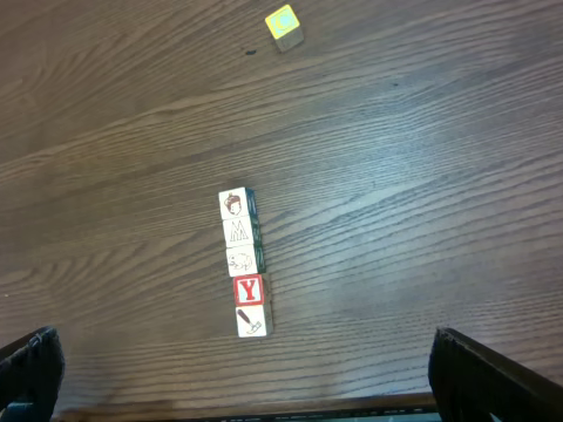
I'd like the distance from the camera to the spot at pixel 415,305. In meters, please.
0.375 meters
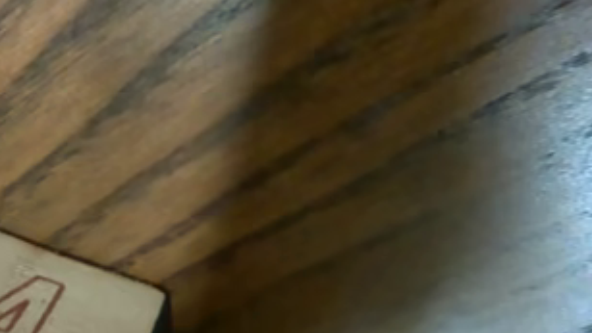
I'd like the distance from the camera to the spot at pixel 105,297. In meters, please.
0.078 meters
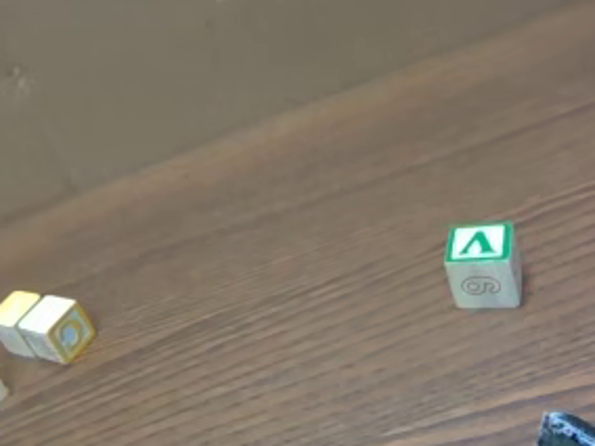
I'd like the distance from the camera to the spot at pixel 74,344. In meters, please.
0.422 meters
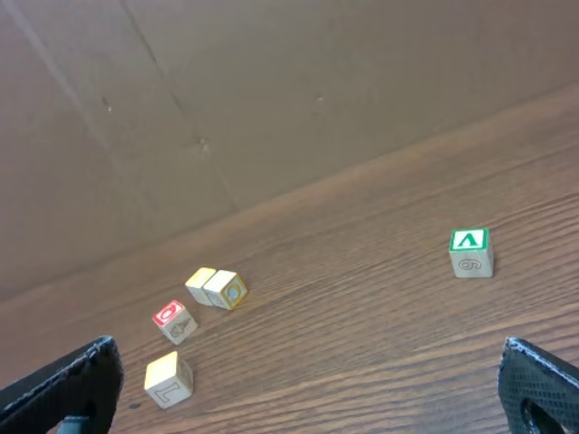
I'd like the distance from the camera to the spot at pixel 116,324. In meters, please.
0.517 meters
